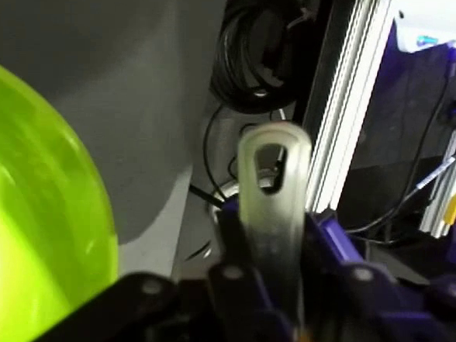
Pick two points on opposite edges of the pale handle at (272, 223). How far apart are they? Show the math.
Real span: about 1.7 cm
Opposite edges: (240, 222), (304, 225)
Apparent span = sqrt((304 - 240)^2 + (225 - 222)^2) = 64 px
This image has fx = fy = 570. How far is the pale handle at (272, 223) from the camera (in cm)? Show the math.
Depth = focal length * real span / apparent span = 570 * 1.7 / 64 = 15.1 cm
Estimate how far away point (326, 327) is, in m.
0.132
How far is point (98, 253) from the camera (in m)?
0.201
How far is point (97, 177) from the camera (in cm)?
18.0
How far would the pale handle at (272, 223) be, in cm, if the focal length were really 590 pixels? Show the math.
Depth = focal length * real span / apparent span = 590 * 1.7 / 64 = 15.7 cm
